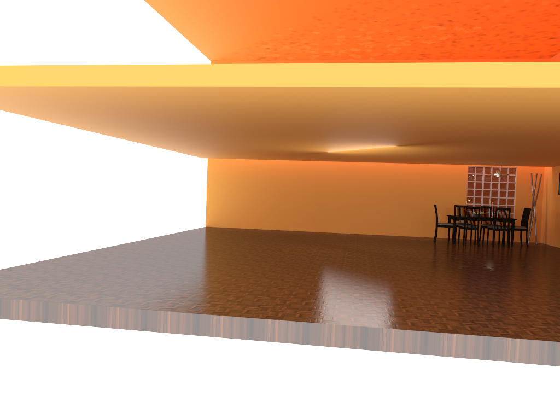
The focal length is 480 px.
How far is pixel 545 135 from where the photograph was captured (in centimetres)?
566

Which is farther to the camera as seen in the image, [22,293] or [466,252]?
[466,252]

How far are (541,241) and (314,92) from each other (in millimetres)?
9483

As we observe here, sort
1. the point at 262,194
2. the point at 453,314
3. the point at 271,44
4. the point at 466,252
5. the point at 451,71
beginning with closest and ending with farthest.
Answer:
the point at 451,71 → the point at 453,314 → the point at 466,252 → the point at 271,44 → the point at 262,194

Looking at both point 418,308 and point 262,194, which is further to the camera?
point 262,194

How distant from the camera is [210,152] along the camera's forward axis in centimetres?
994

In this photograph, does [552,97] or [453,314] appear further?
[453,314]

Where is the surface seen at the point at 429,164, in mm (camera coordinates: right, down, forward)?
(3541, -1081, 11480)

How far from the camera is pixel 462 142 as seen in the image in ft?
21.7

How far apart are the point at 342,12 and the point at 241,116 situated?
4.74 m

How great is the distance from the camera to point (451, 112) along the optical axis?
4.34 metres

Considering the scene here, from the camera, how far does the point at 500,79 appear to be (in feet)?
10.8

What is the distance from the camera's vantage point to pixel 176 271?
554 centimetres

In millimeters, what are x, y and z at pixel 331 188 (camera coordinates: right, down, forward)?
(1264, -515, 11860)

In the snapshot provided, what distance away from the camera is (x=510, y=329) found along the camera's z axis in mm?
3561

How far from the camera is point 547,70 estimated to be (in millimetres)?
3250

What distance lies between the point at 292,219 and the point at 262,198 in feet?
3.04

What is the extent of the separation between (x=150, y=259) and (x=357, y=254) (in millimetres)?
3263

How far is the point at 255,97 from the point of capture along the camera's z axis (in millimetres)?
3976

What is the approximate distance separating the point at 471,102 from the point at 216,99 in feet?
6.85

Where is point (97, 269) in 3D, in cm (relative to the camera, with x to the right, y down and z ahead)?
(-207, 67, 550)

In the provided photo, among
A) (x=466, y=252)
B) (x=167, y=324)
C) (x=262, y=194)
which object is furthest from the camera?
(x=262, y=194)

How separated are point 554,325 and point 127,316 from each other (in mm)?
3309
